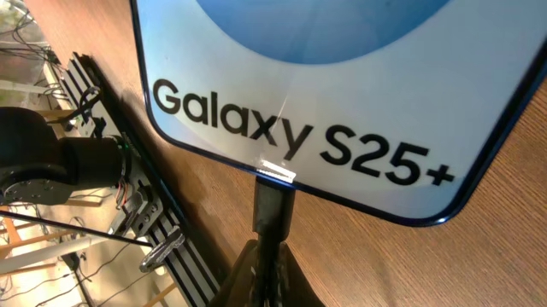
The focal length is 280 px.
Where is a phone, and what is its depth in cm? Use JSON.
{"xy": [354, 97], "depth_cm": 4.9}
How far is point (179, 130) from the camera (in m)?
0.069
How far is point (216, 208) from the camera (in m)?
0.311
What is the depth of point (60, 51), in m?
0.470
